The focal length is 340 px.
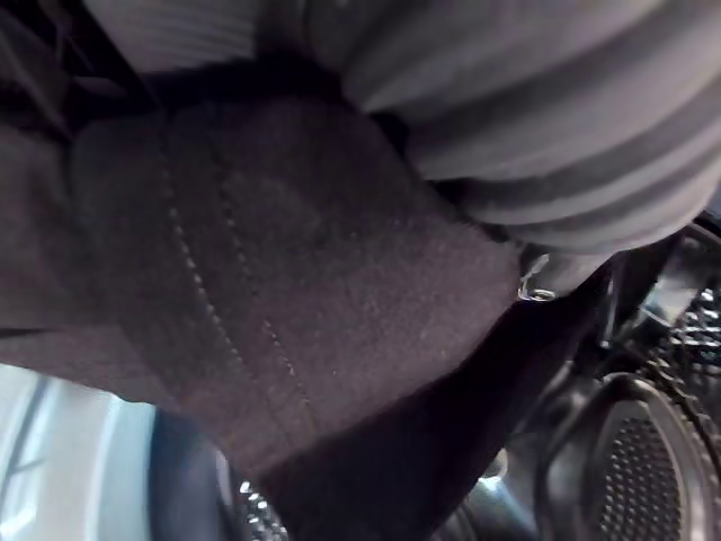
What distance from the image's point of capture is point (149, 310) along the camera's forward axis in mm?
62

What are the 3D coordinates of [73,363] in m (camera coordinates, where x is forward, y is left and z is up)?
(0.067, 0.058, -0.016)

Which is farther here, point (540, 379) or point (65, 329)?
point (540, 379)

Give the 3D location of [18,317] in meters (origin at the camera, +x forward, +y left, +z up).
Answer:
(0.064, 0.066, -0.007)

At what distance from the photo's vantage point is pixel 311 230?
0.06m

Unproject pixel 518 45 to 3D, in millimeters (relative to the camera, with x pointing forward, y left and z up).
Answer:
(60, -27, 42)

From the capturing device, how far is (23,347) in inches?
2.61

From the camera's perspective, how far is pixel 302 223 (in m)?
0.06

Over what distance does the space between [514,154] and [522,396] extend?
0.08 metres

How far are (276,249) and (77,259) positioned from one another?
35mm

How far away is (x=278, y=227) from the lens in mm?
62

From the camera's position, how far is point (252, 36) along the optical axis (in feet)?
0.19

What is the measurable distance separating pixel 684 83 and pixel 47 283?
0.404 ft

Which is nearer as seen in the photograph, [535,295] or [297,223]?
[297,223]

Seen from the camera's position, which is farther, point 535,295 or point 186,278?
point 535,295

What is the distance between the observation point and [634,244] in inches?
2.79

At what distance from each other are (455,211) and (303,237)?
0.03 metres

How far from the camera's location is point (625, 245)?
7.1 centimetres

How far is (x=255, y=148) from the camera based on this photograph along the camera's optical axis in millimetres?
59

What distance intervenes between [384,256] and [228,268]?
0.03 metres

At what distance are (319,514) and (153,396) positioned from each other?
74 millimetres
